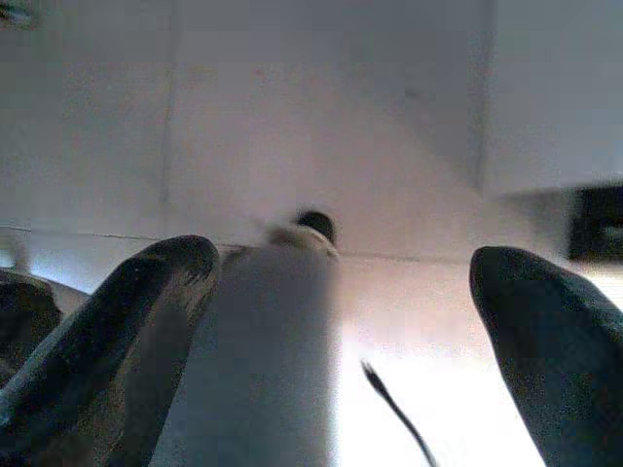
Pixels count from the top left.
Find the distance between the surface at (579, 380) and the camera.
A) 6.3 centimeters B) 3.1 centimeters
A
Find the distance between the surface at (126, 336) and the camera.
A) 6.1 centimeters B) 3.4 centimeters C) 10.8 centimeters
A
Find the distance between the surface at (48, 356) and the camera.
A) 5.8 centimeters B) 11.1 centimeters
A
Find the distance between the surface at (541, 374) and the camera.
A) 7.1 centimeters B) 3.7 centimeters C) 13.6 centimeters D) 1.9 centimeters
A
